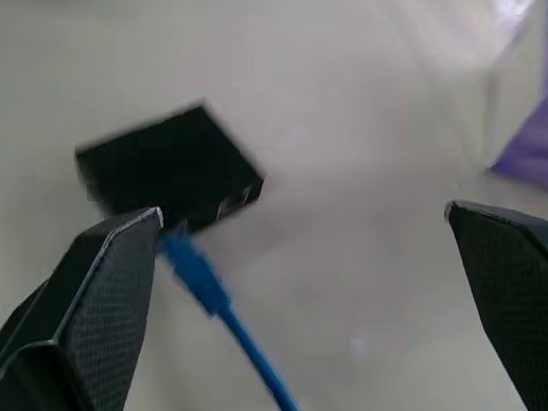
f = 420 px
What is the depth value of pixel (134, 133)?
[1] 23.7 cm
[2] 16.3 cm
[3] 34.6 cm
[2] 16.3 cm
What depth does the camera see pixel (519, 293) at?
[1] 3.7 cm
[2] 7.4 cm
[3] 14.7 cm
[4] 1.9 cm
[2] 7.4 cm
Give me the range from the camera to pixel (134, 344).
[1] 4.8 cm
[2] 7.9 cm
[2] 7.9 cm
Find the depth of pixel (146, 274).
[1] 24.9 cm
[2] 12.5 cm
[3] 17.6 cm
[4] 8.8 cm
[4] 8.8 cm
How far is pixel (111, 362) to pixel (139, 232)?
[1] 2.7 cm
[2] 0.6 cm
[3] 0.3 cm
[4] 1.3 cm
[1] 2.7 cm
how far away is pixel (134, 133) from pixel (519, 293)
[1] 9.0 cm
[2] 3.7 cm
[3] 14.0 cm
[4] 5.8 cm
[3] 14.0 cm
